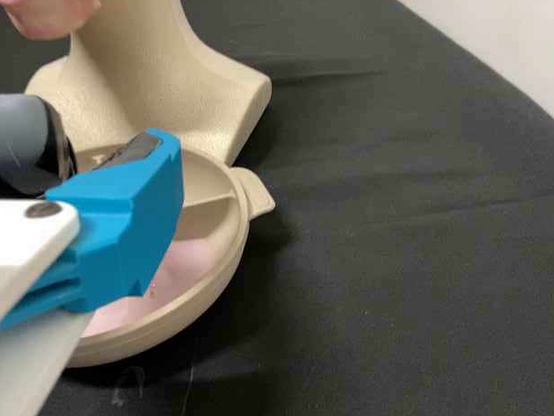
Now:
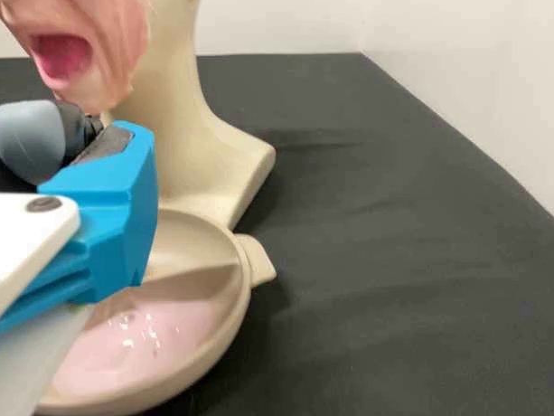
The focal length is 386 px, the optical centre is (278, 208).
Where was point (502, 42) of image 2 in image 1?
out of view
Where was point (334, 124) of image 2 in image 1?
[338, 53]
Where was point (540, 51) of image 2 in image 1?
out of view
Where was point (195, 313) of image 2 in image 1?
[192, 254]
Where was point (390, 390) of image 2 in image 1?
[399, 325]
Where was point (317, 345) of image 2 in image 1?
[322, 283]
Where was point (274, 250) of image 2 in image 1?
[274, 188]
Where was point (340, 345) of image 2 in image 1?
[345, 282]
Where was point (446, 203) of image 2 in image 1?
[460, 134]
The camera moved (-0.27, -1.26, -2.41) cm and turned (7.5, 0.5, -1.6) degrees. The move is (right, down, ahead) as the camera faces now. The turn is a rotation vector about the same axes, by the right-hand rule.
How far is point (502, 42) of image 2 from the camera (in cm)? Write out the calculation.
Match in image 1: out of view, so can't triangulate
Depth ≈ 48.0 cm
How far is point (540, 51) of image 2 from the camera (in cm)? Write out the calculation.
Match in image 1: out of view, so can't triangulate
Depth ≈ 42.7 cm
